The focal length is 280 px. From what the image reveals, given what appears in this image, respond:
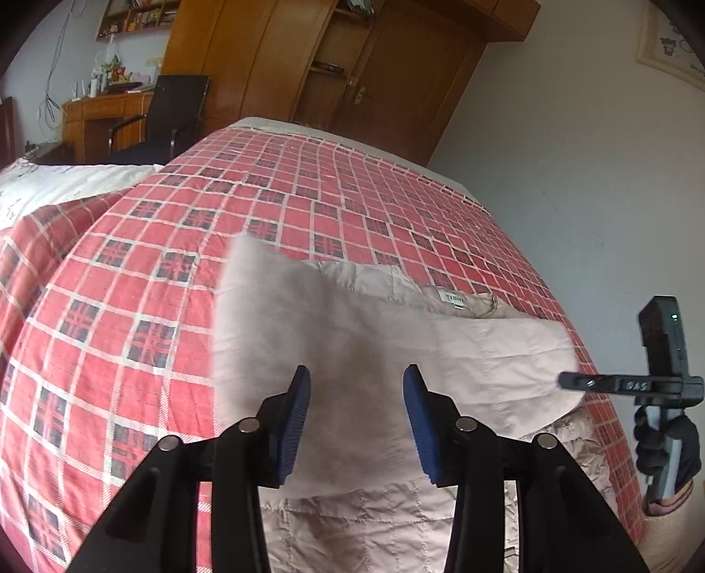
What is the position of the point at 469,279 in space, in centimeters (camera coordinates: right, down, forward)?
(21.5, -1.5, 48.3)

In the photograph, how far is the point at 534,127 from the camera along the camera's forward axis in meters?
1.253

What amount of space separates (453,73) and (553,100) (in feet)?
4.388

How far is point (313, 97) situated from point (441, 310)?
2.183 meters

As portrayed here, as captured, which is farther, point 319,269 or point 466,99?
point 466,99

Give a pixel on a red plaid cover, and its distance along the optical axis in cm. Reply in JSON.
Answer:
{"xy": [175, 263], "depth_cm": 27.2}

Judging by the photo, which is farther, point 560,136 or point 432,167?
point 432,167

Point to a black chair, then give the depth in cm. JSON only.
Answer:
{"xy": [175, 113], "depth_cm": 136.6}

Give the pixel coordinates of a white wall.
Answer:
[584, 171]

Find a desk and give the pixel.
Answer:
[98, 113]

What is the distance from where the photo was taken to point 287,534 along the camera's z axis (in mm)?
108

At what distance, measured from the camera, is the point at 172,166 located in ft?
1.404

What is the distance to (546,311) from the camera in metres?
0.539

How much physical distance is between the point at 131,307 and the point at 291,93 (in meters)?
1.953

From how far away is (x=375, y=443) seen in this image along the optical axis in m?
0.180

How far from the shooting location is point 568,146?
101.2 cm

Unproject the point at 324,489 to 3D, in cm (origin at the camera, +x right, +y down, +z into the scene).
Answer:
(-1.9, 13.1, 14.6)

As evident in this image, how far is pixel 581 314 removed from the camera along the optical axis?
90.6 cm

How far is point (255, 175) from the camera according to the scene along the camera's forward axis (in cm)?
48.1

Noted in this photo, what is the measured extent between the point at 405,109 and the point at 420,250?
2.463m

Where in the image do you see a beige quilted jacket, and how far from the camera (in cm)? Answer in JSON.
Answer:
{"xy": [357, 514], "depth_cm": 14.2}

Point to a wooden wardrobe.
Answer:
(357,58)
